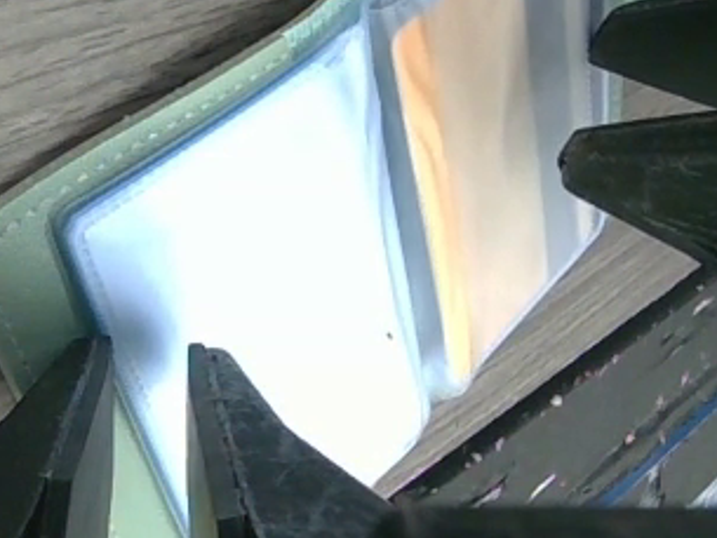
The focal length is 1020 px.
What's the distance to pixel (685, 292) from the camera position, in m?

about 0.348 m

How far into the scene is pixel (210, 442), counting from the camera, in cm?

about 10.2 cm

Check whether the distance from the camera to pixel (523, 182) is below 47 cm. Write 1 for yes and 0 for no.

1

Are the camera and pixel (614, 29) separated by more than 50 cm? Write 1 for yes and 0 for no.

0

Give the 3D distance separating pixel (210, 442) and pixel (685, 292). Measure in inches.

about 10.7 in

